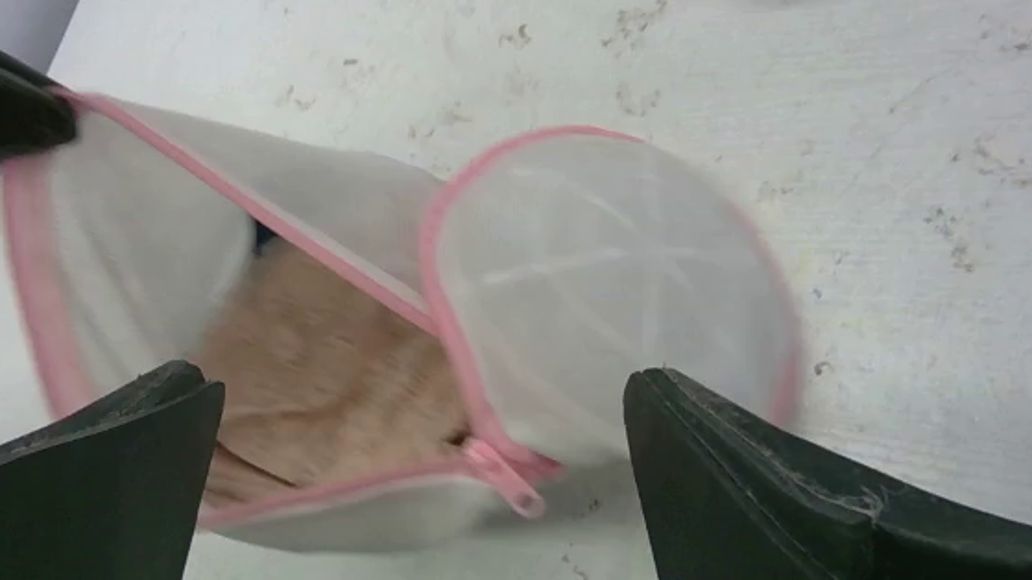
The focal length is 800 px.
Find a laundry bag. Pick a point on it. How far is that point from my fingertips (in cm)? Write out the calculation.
Where the fingertips would meet: pixel (417, 381), depth ≈ 14.9 cm
Laundry bag: pixel (425, 316), depth ≈ 24.8 cm
Forward = object depth - fingertip depth = 24.8 - 14.9 = 9.9 cm
Right of the fingertips ≈ 0.1 cm
Down from the fingertips ≈ -0.8 cm
Straight-line distance = sqrt(forward^2 + right^2 + down^2) = sqrt(9.9^2 + 0.1^2 + (-0.8)^2) = 9.9 cm
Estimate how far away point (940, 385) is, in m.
0.285
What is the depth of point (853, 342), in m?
0.305
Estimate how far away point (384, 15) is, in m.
0.524
